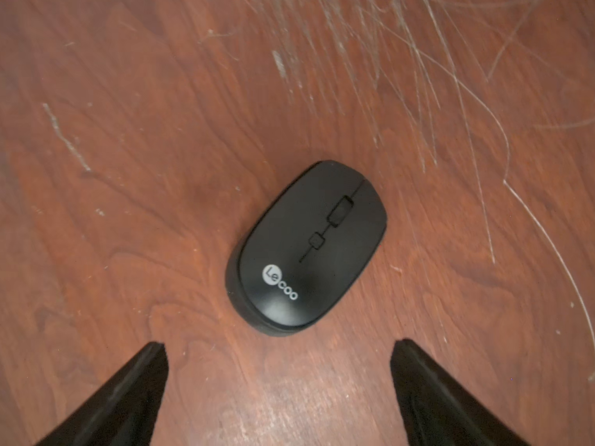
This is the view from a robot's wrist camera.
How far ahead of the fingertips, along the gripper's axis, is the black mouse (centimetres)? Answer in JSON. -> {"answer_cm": 5.0}
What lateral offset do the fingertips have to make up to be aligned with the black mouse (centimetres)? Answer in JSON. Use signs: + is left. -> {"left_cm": -1.2}
